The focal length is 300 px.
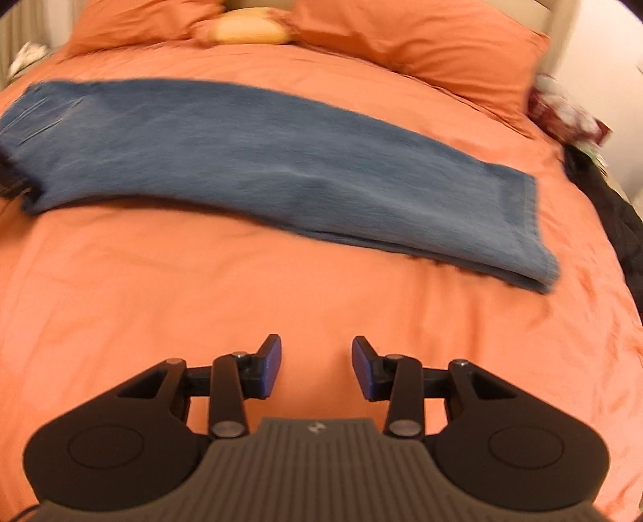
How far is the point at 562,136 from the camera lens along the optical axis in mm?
499

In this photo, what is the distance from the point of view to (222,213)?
242mm

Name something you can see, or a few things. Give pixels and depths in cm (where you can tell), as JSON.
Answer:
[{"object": "orange bed", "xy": [160, 304], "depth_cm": 18.7}, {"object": "jeans", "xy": [257, 169]}]

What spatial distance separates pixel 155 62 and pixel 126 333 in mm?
601

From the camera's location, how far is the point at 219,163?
25.3cm

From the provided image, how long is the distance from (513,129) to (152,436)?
73.2 cm

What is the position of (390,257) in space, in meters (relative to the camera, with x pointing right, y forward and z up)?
(0.055, 0.241, 0.011)

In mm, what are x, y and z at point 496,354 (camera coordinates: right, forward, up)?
(141, 205, -68)

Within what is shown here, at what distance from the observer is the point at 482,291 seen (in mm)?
237

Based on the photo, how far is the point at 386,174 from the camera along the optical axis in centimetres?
28.9

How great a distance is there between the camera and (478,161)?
0.338m

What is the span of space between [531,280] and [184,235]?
325mm

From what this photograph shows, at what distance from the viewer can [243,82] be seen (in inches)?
15.75

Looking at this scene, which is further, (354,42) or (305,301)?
(354,42)

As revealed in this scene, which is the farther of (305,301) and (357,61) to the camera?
(357,61)

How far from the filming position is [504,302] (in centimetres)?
23.5

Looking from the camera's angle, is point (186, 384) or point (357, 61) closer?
point (186, 384)

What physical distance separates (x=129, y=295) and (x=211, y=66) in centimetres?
47.1
